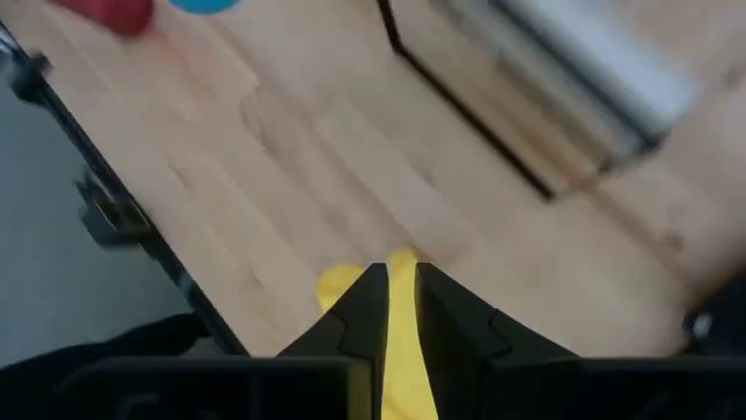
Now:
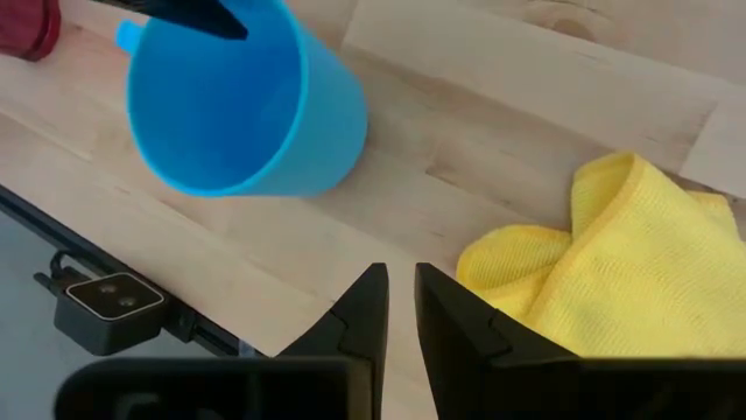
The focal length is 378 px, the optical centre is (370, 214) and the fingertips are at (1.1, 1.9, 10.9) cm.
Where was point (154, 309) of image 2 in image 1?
[141, 231]
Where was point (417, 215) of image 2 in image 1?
[313, 238]
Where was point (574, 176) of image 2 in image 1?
[388, 250]
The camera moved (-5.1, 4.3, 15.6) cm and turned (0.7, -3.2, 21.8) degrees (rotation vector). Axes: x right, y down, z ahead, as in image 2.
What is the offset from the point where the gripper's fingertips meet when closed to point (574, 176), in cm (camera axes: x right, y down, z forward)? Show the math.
Same point in image 1: (388, 250)
Lens distortion: small
With the camera's turn undone = (388, 250) rotated by (-0.7, 3.2, -21.8) degrees = (422, 241)
Disparity in x = 422 - 574 = -152 px
Pixels from centre = 422 - 370 = 52 px
Depth = (focal length * move right - pixels from centre * move ahead) / disparity = (378 * (-5.1) - 52 * 15.6) / (-152) = (-1927.8 - 811.2) / (-152) = -2739 / (-152) = 18.0 cm
Right of the camera = (x - centre x) * depth / focal length = (574 - 370) * 18.0 / 378 = 9.7 cm
Down from the camera = (y - centre y) * depth / focal length = (176 - 214) * 18.0 / 378 = -1.8 cm
Offset = (right, down, depth) - fingertips = (9.7, -1.8, 18.0) - (1.1, 1.9, 10.9) = (8.6, -3.7, 7.1) cm
Between the fingers? no
